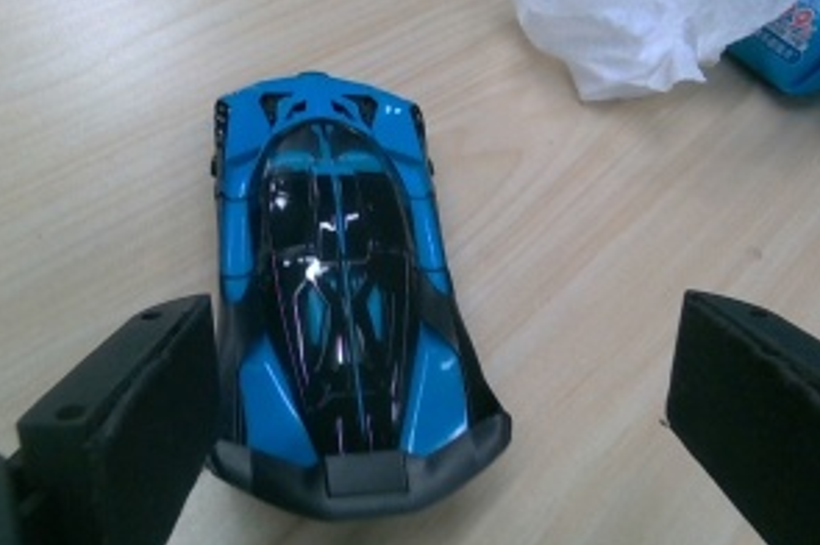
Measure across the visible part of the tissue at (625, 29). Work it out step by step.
Actual size ≈ 9.2 cm
Edge pixels: (523, 29), (757, 29)
Apparent size = 757 − 523 = 234 px
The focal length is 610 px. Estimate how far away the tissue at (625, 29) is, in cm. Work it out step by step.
Depth = focal length × actual size ÷ apparent size = 610 × 9.2 ÷ 234 = 24.0 cm
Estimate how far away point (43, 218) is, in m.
0.185
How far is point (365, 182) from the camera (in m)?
0.173
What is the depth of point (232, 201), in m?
0.168
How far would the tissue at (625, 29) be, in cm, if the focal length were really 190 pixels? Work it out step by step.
Depth = focal length × actual size ÷ apparent size = 190 × 9.2 ÷ 234 = 7.5 cm
